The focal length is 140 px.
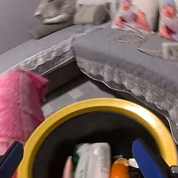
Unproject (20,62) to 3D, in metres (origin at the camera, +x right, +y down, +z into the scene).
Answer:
(-0.533, -0.220, 0.975)

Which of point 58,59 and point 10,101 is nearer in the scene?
point 10,101

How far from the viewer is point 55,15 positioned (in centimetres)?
162.7

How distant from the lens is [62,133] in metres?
0.286

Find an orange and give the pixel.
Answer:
(119, 175)

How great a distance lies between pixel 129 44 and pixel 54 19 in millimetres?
1282

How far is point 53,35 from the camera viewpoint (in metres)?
1.462

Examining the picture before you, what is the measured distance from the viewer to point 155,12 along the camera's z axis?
832 mm

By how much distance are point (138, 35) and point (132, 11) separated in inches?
9.50

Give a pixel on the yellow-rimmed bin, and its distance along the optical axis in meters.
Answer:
[97, 174], 0.240 meters

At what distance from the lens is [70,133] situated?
0.296m

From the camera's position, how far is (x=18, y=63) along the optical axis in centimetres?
98.8

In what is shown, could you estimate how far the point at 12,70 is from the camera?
1.795 feet

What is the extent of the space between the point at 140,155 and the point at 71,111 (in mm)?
208

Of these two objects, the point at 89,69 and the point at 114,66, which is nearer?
the point at 114,66

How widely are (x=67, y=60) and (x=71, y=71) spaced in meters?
0.149

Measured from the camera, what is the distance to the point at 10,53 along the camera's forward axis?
140.3 cm

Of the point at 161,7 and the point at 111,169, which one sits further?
the point at 161,7

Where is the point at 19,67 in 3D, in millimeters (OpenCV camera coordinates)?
(-543, -180, 970)
